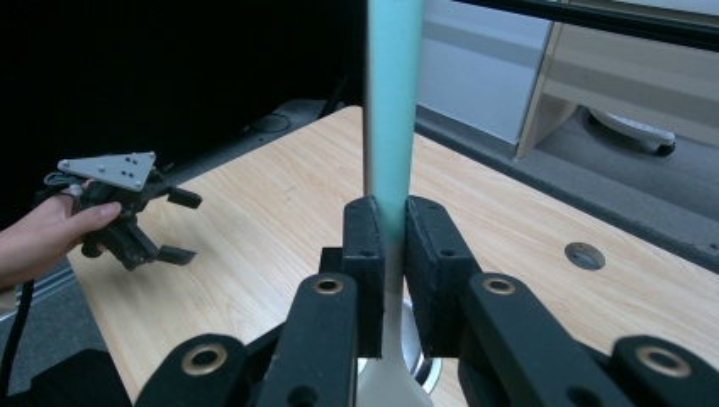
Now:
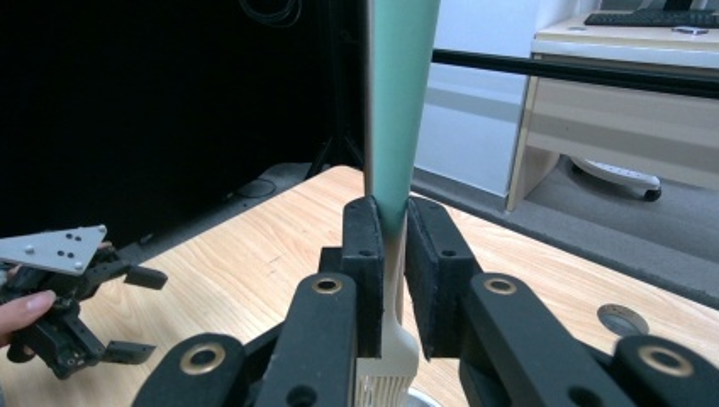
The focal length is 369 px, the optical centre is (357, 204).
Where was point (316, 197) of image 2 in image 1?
[329, 135]
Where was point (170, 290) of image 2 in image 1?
[201, 210]
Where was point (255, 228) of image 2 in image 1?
[273, 160]
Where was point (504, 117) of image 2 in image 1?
[523, 63]
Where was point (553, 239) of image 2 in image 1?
[557, 189]
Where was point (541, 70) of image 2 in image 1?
[565, 15]
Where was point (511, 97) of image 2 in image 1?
[532, 42]
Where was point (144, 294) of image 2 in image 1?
[181, 212]
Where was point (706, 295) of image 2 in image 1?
[693, 248]
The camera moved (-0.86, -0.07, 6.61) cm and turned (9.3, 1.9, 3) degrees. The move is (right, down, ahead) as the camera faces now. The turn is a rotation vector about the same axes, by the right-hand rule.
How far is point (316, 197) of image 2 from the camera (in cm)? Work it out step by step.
Match in image 1: (329, 135)
Lens distortion: small
Corrected for the turn = (329, 135) rotated by (-9.3, -1.9, -3) degrees = (315, 197)
Shift in x = 315 - 316 = -1 px, too small to triangulate
Estimated depth: about 68.1 cm
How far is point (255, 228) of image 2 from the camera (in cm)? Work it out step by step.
Match in image 1: (273, 160)
Lens distortion: small
Corrected for the turn = (273, 160) rotated by (-9.3, -1.9, -3) degrees = (260, 225)
Shift in x = 260 - 255 = 5 px, too small to triangulate
Estimated depth: about 60.8 cm
